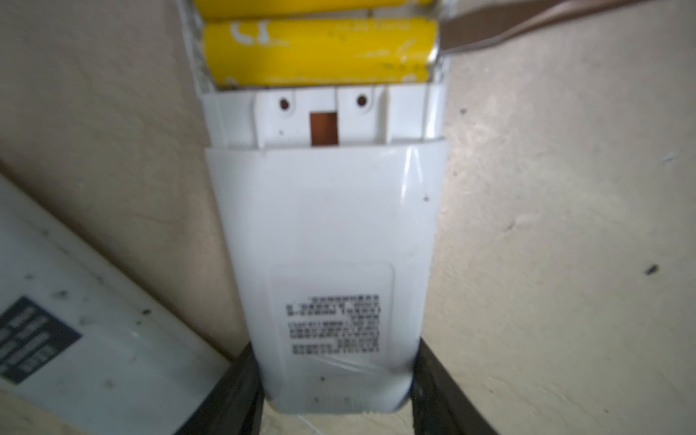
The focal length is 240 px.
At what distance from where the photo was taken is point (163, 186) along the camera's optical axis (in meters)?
0.063

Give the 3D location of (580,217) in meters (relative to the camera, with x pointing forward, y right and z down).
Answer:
(0.069, 0.070, 0.002)

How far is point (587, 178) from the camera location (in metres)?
0.064

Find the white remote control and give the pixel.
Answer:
(327,245)

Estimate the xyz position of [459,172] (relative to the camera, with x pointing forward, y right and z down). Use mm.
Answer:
(63, 32, -9)

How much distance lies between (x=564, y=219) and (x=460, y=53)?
5.4cm

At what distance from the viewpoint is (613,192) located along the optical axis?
0.216 ft

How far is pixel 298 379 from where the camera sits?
0.072m

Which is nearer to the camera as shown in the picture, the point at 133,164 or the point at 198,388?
the point at 133,164

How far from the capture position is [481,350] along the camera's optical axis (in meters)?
0.091

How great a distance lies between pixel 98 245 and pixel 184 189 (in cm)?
3.3

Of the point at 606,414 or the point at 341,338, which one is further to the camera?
the point at 606,414

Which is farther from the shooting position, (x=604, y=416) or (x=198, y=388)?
(x=604, y=416)

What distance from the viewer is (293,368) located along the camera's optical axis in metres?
0.071

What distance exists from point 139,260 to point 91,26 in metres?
0.055

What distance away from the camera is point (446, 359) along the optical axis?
93 mm

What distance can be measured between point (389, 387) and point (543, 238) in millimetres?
62

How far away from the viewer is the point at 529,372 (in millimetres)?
96
